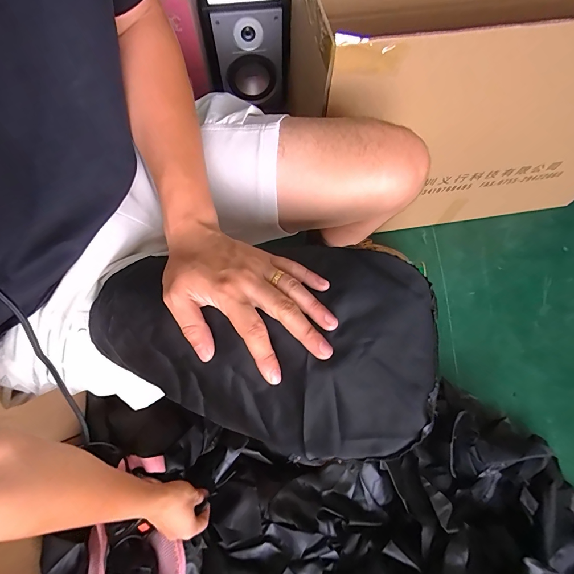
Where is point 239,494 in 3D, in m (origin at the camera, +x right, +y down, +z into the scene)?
(-0.091, 0.396, 0.624)

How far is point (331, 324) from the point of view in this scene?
0.289 metres

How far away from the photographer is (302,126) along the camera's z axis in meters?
0.385

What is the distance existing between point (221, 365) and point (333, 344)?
104 millimetres

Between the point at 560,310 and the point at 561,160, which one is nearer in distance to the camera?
the point at 561,160

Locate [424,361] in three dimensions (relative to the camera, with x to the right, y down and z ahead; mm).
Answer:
(117, 64, 279)

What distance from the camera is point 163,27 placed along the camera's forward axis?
1.128 feet

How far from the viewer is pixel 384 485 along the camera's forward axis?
0.649 meters

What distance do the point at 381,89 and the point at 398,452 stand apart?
493mm

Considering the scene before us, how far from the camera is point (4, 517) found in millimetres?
296

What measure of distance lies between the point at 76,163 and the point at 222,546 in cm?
65.3

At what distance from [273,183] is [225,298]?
0.591ft

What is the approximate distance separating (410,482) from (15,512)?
626mm

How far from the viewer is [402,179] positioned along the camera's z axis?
0.369 metres

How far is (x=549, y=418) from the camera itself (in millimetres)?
761

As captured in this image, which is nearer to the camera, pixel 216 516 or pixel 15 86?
pixel 15 86

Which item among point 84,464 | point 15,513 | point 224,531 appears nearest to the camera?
point 15,513

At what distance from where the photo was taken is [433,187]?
0.753 m

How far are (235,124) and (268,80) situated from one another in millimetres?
520

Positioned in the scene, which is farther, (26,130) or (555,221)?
(555,221)

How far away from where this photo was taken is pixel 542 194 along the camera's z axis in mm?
848

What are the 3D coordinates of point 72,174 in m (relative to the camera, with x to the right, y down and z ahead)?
(-0.204, -0.107, 0.310)

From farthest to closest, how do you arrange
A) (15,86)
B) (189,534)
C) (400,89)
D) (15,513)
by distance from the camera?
(189,534) → (400,89) → (15,513) → (15,86)
